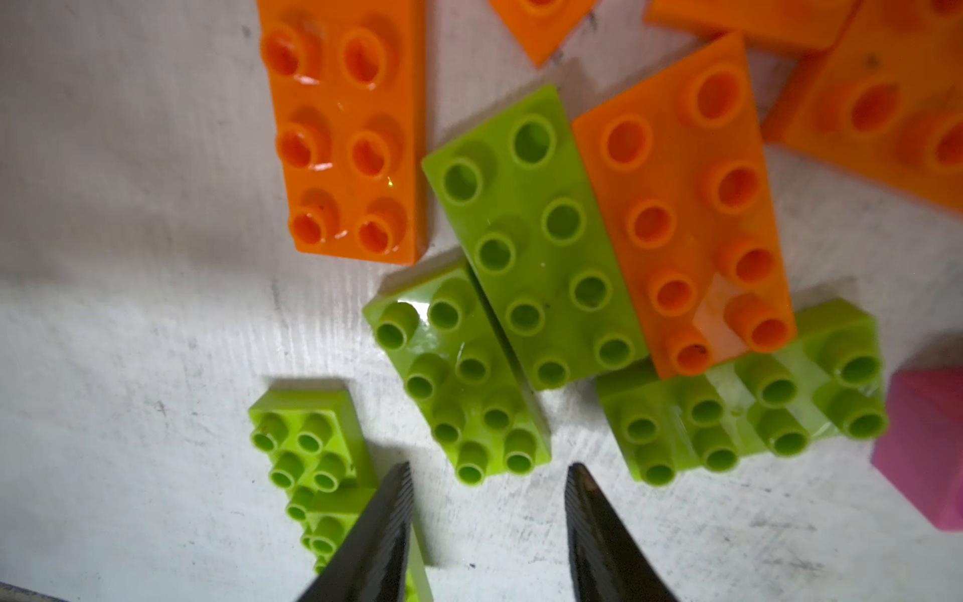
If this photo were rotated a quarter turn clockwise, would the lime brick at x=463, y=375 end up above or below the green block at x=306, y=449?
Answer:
Below.
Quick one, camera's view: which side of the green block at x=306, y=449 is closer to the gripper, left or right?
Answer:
Right.
